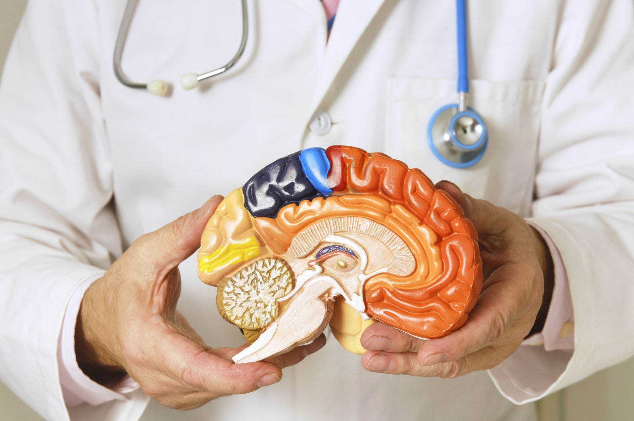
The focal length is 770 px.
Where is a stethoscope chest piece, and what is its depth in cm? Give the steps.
Location: (457, 136)
Edge pixels: (437, 110), (477, 161)
Apparent size = √((477 - 437)² + (161 - 110)²) = 65 px
Physical size ≈ 4.4 cm
Distance = focal length · physical size / apparent size = 770 · 4.4 / 65 = 52.1 cm
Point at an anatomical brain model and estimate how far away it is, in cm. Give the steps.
Location: (338, 253)
Edge pixels: (198, 255), (477, 249)
Apparent size = √((477 - 198)² + (255 - 249)²) = 279 px
Physical size ≈ 16.0 cm
Distance = focal length · physical size / apparent size = 770 · 16.0 / 279 = 44.2 cm
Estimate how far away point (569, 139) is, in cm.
58.3
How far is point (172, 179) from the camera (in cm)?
55.9
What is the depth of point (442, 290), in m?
0.44
